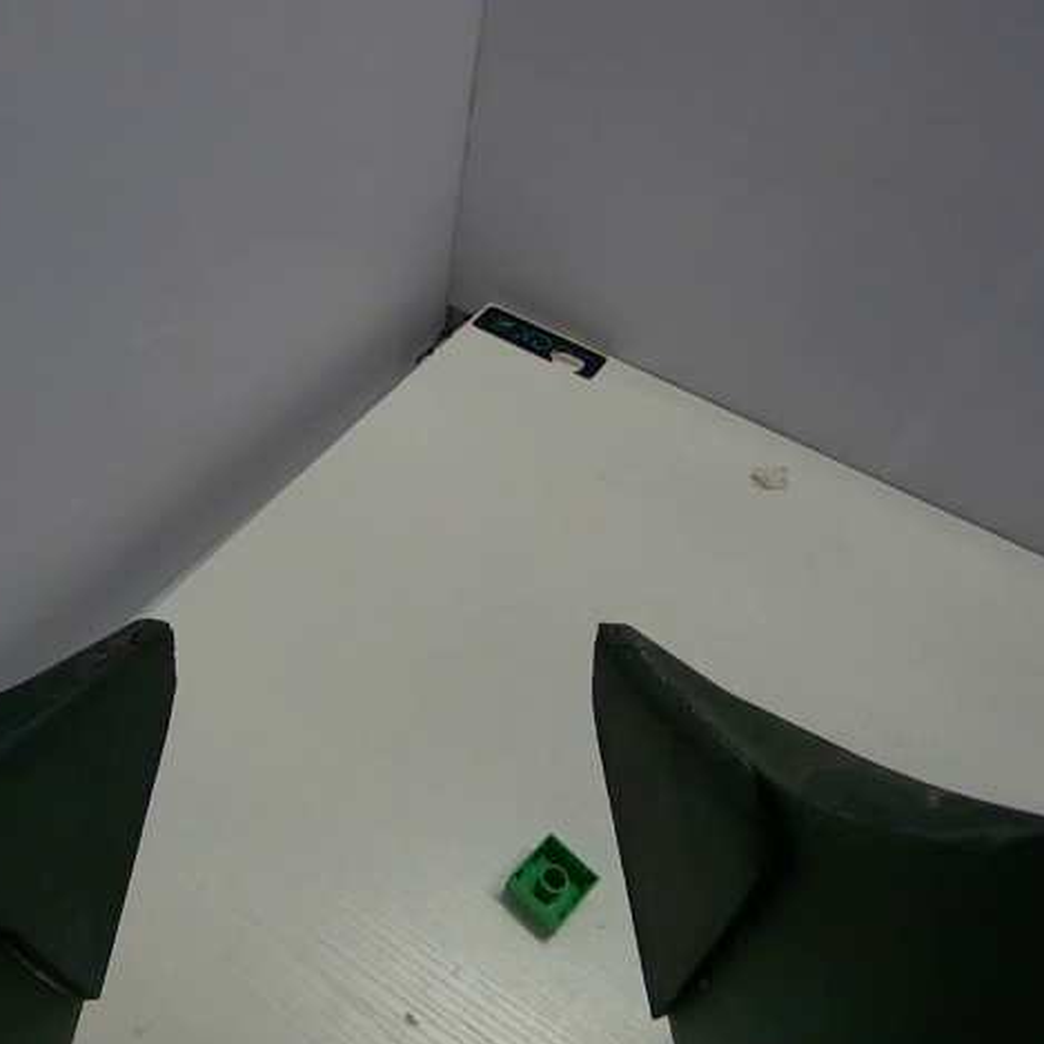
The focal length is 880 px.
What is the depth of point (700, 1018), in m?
0.094
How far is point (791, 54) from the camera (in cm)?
50.2
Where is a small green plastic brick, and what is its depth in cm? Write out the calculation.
Position in the image: (553, 880)
Endpoints: (521, 916), (575, 856)
Apparent size = sqrt((575 - 521)**2 + (916 - 856)**2) = 81 px
Actual size ~ 3.9 cm
Distance = focal length * actual size / apparent size = 880 * 3.9 / 81 = 42.4 cm
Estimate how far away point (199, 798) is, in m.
0.451
